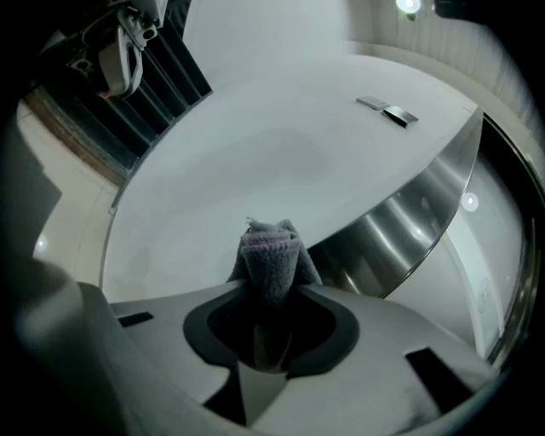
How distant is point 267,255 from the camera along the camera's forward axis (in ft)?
0.272

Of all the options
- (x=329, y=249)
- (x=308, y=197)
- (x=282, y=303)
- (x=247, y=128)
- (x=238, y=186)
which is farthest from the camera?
(x=247, y=128)

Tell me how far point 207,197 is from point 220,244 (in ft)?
0.382

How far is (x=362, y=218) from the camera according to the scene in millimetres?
153

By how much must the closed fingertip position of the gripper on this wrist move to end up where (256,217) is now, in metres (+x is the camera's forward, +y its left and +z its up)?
(0.096, 0.019, 0.045)

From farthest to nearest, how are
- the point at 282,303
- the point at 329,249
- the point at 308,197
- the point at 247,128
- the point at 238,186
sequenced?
the point at 247,128 → the point at 238,186 → the point at 308,197 → the point at 329,249 → the point at 282,303

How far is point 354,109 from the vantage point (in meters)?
0.278

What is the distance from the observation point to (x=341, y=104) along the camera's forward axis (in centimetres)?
30.4

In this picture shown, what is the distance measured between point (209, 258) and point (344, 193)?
0.792ft

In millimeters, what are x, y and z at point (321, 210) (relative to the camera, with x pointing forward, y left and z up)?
(180, -71, 3)

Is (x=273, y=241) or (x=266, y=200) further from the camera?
(x=266, y=200)

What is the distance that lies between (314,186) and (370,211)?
0.302 ft

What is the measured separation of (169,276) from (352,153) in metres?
0.436

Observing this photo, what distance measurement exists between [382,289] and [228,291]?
6.39 inches

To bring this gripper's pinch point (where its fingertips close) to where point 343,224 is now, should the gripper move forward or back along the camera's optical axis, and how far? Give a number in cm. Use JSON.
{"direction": "forward", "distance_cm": 5.5}

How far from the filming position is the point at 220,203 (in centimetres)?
23.9

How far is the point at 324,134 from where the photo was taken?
25.3 centimetres

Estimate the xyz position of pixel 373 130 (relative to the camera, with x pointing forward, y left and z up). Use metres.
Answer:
(0.225, -0.238, 0.194)

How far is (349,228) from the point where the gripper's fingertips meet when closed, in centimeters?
11.9

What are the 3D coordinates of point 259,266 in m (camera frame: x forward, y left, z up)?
(0.083, 0.009, -0.037)

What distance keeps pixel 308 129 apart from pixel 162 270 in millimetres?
463

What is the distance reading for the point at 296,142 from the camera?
0.262 meters

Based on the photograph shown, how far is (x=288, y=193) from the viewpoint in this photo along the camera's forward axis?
0.681 feet

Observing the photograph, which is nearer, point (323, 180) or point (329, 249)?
point (329, 249)

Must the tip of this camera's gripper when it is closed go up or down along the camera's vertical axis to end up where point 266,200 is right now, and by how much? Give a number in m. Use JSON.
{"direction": "up", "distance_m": 0.073}

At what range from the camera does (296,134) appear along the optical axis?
0.907 feet

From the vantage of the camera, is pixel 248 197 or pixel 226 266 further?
pixel 248 197
